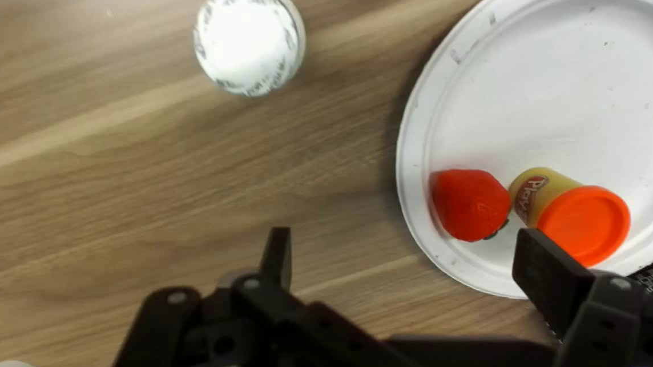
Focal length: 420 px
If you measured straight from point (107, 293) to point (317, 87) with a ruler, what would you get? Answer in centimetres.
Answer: 20.7 centimetres
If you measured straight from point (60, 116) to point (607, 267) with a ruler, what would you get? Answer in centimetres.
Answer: 37.3 centimetres
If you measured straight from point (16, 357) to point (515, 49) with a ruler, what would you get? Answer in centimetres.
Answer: 40.6 centimetres
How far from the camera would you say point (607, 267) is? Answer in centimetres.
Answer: 29.8 centimetres
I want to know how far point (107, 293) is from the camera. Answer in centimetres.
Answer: 29.6 centimetres
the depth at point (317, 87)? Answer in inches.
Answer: 9.8 inches
